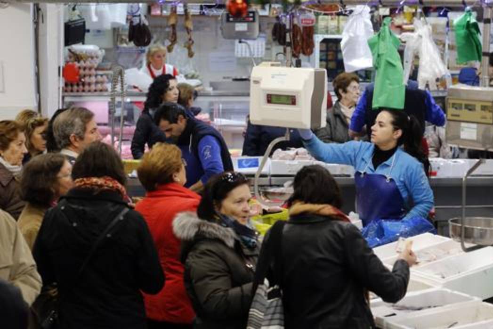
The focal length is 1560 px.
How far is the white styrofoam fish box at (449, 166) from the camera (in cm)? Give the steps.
Edge pixels: (430, 162), (474, 162)
Actual size: about 34.5 cm
Size in the image = 474 - 430 = 44 px
Depth = focal length * actual size / size in the image = 1560 * 34.5 / 44 = 1223.2 cm
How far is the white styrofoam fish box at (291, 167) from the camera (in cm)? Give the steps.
Edge pixels: (270, 163), (319, 163)
Actual size: about 36.8 cm
Size in the image = 319 - 270 = 49 px
Depth = focal length * actual size / size in the image = 1560 * 36.8 / 49 = 1171.6 cm
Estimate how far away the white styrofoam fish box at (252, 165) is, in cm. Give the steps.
Edge pixels: (233, 164), (271, 165)
Actual size: about 28.9 cm
Size in the image = sqrt((271 - 233)^2 + (165 - 164)^2) = 38 px
Depth = focal length * actual size / size in the image = 1560 * 28.9 / 38 = 1186.4 cm
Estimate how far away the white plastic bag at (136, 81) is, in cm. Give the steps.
Edge pixels: (124, 78), (152, 79)
Actual size: about 29.7 cm
Size in the image = sqrt((152 - 124)^2 + (79 - 78)^2) = 28 px
Depth = focal length * actual size / size in the image = 1560 * 29.7 / 28 = 1654.7 cm
